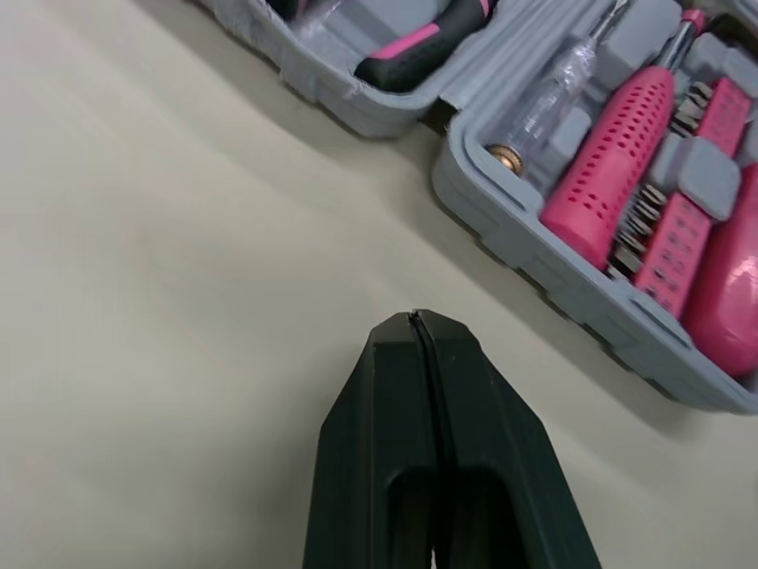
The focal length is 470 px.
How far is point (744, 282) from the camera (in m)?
0.139
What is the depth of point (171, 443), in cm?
9.9
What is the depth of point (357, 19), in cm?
13.8
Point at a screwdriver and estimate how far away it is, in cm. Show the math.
Location: (553, 95)
Edge pixels: (549, 69), (581, 93)
Apparent size = √((581 - 549)² + (93 - 69)²) = 40 px
Real size ≈ 1.4 cm
Depth = focal length × real size / apparent size = 470 × 1.4 / 40 = 16.4 cm
